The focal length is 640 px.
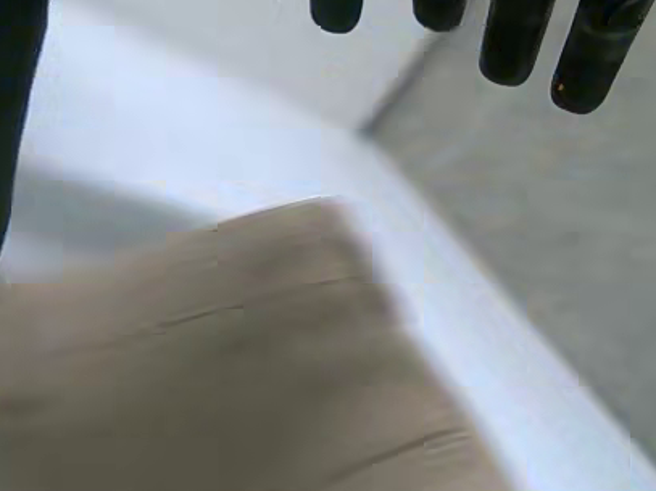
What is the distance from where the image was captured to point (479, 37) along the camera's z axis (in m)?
0.872

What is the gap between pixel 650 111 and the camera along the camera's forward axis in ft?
2.250

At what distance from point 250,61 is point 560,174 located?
1.280 feet

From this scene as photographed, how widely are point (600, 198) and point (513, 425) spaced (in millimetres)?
339

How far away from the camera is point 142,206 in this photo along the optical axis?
0.395 m

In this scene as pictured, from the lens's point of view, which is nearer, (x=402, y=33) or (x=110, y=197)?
(x=110, y=197)

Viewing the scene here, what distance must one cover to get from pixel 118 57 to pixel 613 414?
0.581 m

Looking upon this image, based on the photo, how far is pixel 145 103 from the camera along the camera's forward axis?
50.0cm

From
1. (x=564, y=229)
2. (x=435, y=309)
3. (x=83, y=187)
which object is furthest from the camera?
(x=564, y=229)

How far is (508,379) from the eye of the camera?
53.9 centimetres

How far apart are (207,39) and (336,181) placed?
23.6 centimetres

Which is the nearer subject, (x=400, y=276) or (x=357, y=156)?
(x=400, y=276)

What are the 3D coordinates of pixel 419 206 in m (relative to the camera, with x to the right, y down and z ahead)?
(0.111, -0.047, 0.772)

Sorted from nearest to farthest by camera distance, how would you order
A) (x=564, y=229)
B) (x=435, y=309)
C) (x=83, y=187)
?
1. (x=83, y=187)
2. (x=435, y=309)
3. (x=564, y=229)

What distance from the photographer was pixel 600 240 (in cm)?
69.6

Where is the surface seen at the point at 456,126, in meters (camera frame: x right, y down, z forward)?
(0.175, -0.162, 0.869)

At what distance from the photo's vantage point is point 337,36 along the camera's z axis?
0.808 m

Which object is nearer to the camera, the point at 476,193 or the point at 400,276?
the point at 400,276

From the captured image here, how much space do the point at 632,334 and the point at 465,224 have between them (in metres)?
0.247

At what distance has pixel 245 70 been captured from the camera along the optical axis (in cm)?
77.1

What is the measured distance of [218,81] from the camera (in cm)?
66.2

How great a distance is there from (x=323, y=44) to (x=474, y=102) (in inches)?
8.56

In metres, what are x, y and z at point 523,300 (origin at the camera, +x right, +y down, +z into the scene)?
(0.225, 0.063, 0.738)
